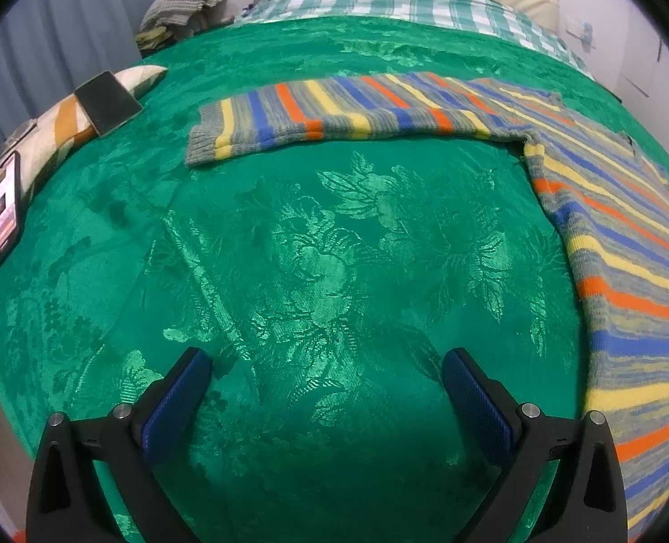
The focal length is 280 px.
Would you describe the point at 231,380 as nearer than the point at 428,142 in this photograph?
Yes

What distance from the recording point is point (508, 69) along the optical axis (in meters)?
0.275

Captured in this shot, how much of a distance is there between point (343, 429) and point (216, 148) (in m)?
0.169

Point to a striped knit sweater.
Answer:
(608, 225)

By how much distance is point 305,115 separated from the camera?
0.174m

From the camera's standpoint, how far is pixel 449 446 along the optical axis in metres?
0.078

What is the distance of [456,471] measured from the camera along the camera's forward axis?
0.237 feet

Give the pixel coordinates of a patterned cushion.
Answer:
(60, 126)

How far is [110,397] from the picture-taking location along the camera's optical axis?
0.084 meters

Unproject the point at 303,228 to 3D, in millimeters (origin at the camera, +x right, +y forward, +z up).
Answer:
(-14, 126, 20)

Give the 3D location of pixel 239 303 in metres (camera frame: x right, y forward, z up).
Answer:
(-0.039, 0.108, -0.013)

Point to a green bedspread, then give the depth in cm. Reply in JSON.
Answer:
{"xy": [329, 266], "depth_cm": 11.6}

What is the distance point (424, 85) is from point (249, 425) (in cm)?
28.5

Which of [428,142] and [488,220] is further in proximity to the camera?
[428,142]

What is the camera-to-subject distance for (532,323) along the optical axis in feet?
0.325

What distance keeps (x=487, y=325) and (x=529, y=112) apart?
0.248 meters

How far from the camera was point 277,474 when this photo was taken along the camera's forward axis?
0.075 m

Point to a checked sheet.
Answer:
[397, 1]

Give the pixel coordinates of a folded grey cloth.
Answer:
[180, 1]

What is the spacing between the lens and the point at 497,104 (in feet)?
0.637

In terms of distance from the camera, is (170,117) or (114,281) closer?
(114,281)

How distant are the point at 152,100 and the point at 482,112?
1.317ft
